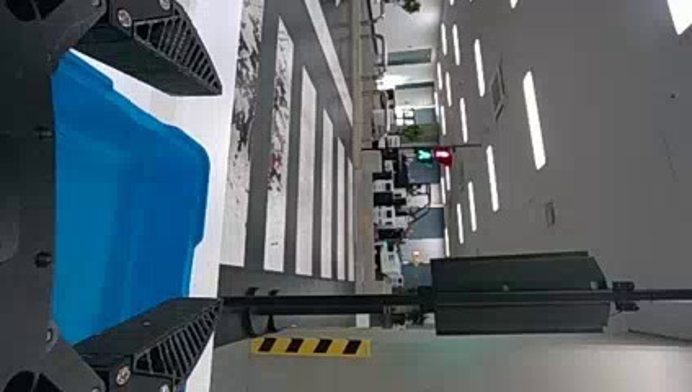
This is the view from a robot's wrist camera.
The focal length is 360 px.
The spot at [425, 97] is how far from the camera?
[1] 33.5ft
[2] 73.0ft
[1]
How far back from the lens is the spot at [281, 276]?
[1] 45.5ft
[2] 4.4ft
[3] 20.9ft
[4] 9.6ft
[4]
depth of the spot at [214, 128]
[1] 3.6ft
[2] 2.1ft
[2]
